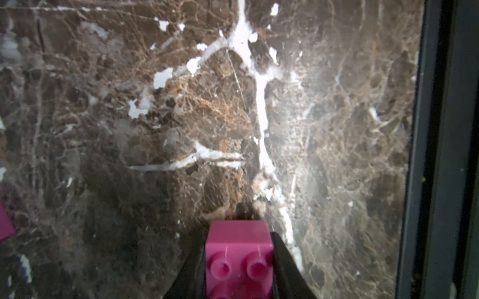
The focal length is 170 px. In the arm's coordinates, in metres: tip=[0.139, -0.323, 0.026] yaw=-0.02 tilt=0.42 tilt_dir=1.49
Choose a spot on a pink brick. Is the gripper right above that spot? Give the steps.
Pink brick: at (239, 256)
Spot straight below the gripper: (235, 239)
Error right in the image: about 0.002 m
Error up in the image: about 0.002 m
Image right, in the arm's axes = (cos(yaw), sin(yaw)) = (cos(-0.02), sin(-0.02)) = (1.000, -0.020)
Image up, in the arm's axes = (-sin(yaw), cos(yaw)) = (0.020, 1.000)
Move = error right * image right + error up * image up = 0.002 * (1.000, -0.020) + 0.002 * (0.020, 1.000) = (0.002, 0.002) m
Target = tip + move = (0.139, -0.323) + (0.002, 0.002) = (0.141, -0.321) m
Length of the move = sqrt(0.002^2 + 0.002^2) = 0.003 m
Lined up (within 0.02 m)? 0.003 < 0.02, so yes
